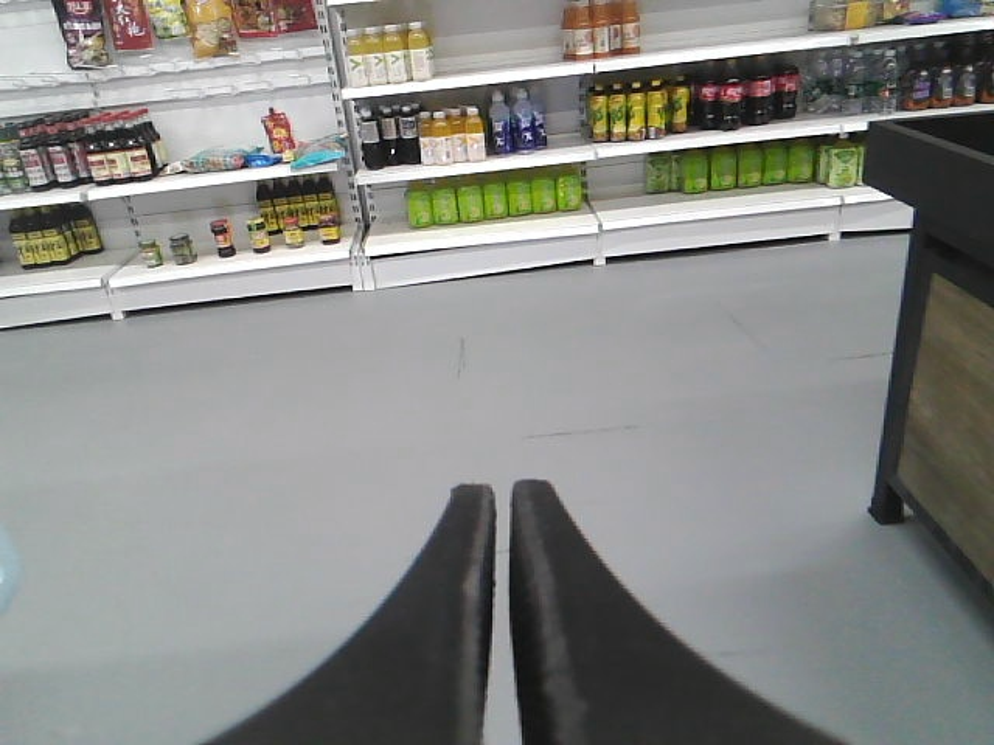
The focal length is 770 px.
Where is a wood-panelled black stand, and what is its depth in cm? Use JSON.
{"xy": [934, 163], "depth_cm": 109.6}
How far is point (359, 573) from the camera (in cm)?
152.8
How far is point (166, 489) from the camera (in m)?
1.86
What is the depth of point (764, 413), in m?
1.90
